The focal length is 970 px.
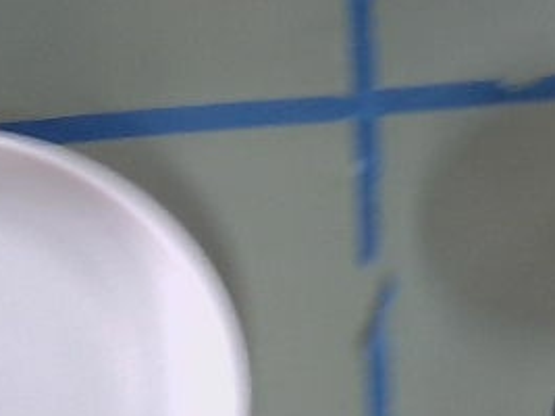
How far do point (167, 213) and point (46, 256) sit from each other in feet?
0.151

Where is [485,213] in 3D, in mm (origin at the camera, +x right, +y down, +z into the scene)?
(80, 2, 386)

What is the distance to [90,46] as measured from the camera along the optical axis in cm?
33.1

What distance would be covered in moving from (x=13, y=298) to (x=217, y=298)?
0.240ft

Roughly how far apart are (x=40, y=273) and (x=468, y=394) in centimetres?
18.0

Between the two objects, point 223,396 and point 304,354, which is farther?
point 304,354

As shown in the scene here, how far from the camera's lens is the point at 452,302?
0.392 metres

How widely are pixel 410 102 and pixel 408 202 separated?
0.126 feet

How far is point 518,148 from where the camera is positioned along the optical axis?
38.3cm

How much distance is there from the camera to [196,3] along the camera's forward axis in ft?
1.105

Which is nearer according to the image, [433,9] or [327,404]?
[433,9]

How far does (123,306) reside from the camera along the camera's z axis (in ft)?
1.147

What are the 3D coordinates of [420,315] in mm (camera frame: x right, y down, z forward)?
(56, 42, 390)

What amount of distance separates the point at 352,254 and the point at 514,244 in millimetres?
66

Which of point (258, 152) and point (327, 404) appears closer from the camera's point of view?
point (258, 152)

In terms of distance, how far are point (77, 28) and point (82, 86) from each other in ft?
0.066

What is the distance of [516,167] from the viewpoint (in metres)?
0.384

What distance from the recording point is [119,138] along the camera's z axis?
34.1 centimetres

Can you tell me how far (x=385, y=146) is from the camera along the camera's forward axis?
368 mm

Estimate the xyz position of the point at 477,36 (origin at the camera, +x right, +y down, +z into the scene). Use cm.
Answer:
(7.3, -6.3, 36.7)

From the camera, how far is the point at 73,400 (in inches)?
14.04
